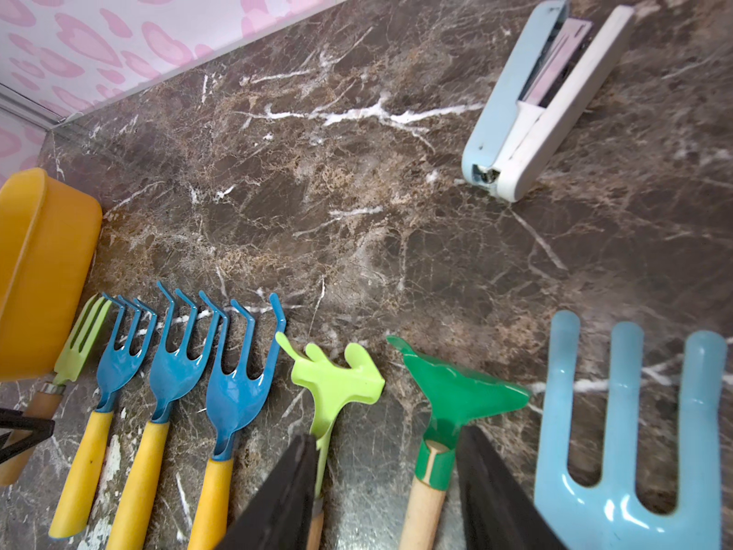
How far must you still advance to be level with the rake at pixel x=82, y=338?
21.8 centimetres
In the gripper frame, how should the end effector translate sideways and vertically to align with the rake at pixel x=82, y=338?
Left 34.2 centimetres and down 12.7 centimetres
